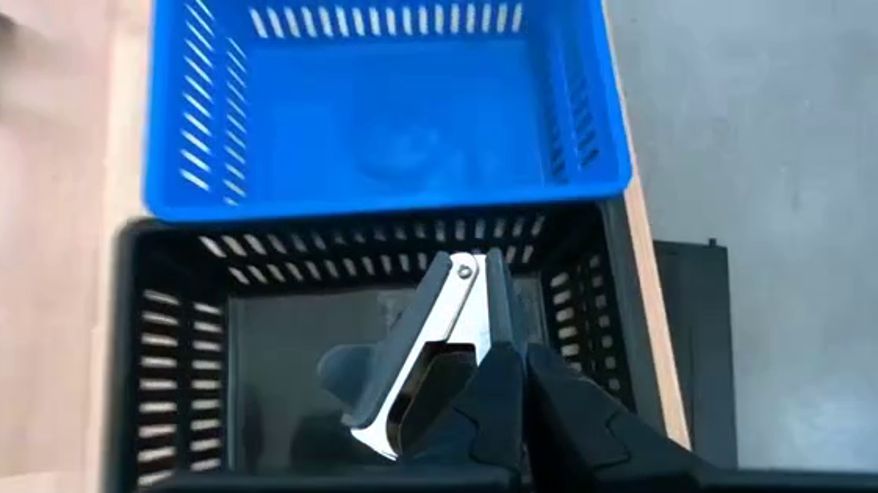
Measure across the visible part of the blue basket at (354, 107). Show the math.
Actual size ~ 15.1 cm
Edges: (151, 110), (618, 110)
Apparent size = 618 - 151 = 467 px
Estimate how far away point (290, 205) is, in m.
0.153
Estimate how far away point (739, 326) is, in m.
1.058
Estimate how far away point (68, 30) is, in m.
0.222
